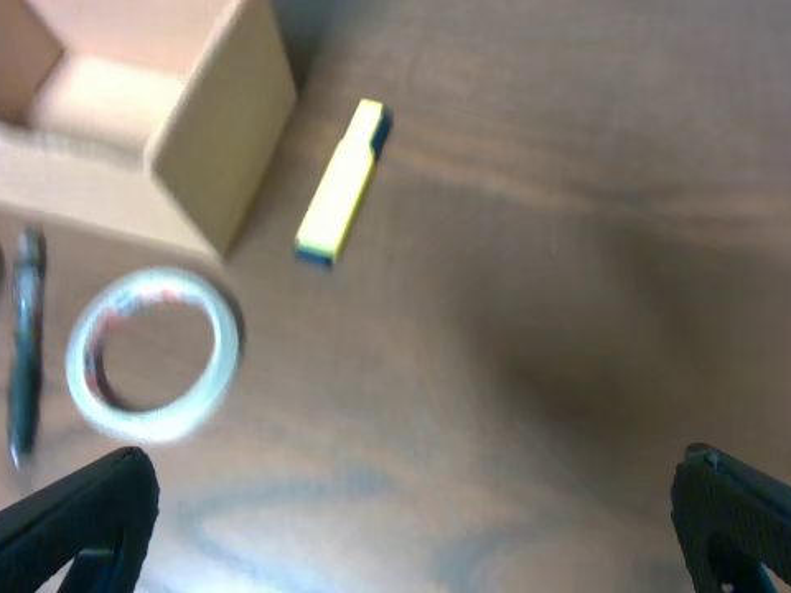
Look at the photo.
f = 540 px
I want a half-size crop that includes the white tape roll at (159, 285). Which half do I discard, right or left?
Right
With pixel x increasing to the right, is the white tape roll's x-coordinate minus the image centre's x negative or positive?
Negative
